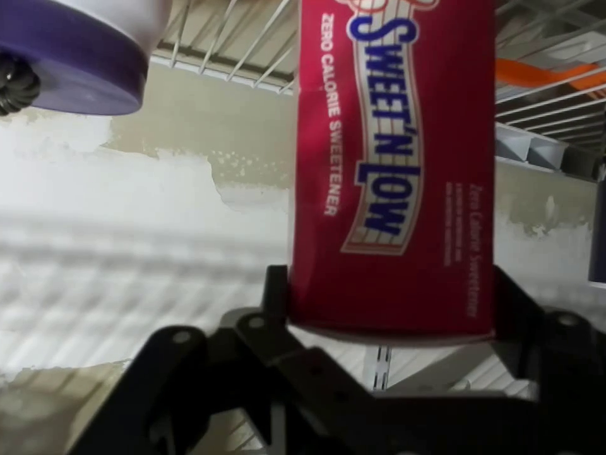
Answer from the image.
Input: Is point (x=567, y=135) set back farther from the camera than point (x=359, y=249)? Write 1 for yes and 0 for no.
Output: 1
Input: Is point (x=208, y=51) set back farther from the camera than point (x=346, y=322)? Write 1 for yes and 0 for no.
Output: 1
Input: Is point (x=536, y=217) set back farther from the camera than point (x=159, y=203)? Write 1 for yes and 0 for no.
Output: 1
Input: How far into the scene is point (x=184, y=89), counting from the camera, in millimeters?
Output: 431 mm.
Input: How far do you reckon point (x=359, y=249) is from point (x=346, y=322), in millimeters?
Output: 22 mm.
